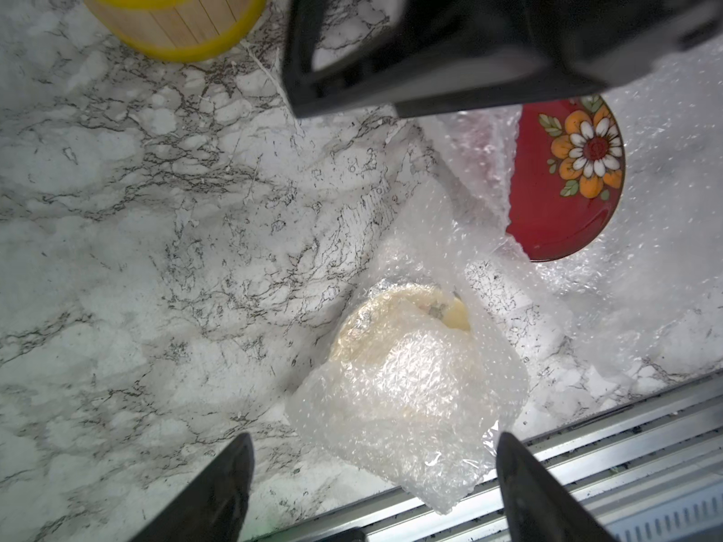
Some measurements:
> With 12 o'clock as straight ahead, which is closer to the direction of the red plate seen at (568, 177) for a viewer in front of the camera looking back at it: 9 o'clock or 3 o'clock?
9 o'clock
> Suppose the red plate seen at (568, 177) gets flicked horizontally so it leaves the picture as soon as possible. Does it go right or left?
Right
